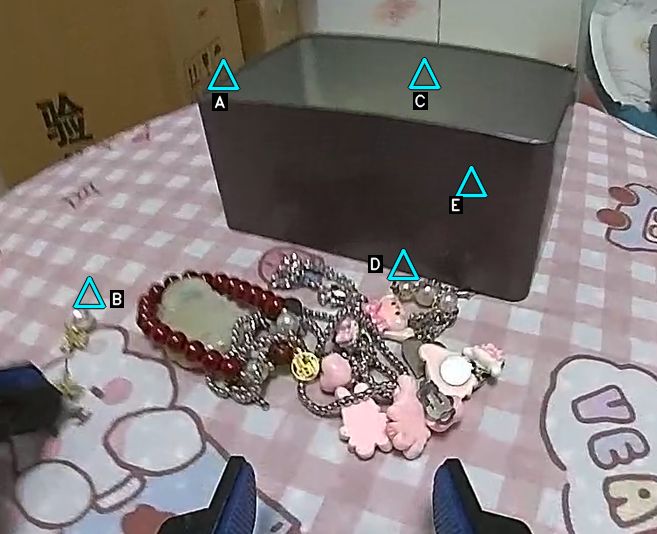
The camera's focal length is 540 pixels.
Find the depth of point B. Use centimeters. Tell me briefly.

The camera is separated from point B by 22.6 centimeters.

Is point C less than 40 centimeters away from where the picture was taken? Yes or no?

Yes.

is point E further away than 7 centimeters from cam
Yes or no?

Yes.

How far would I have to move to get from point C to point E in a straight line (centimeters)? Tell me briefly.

As the crow flies, point C to point E is 6.3 centimeters.

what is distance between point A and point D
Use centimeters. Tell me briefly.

From point A to point D it is 85.8 centimeters.

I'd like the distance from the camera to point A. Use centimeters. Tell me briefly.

Relative to the camera, point A sits at a depth of 95.8 centimeters.

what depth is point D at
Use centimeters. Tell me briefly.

Looking through the camera, point D is about 21.4 centimeters away.

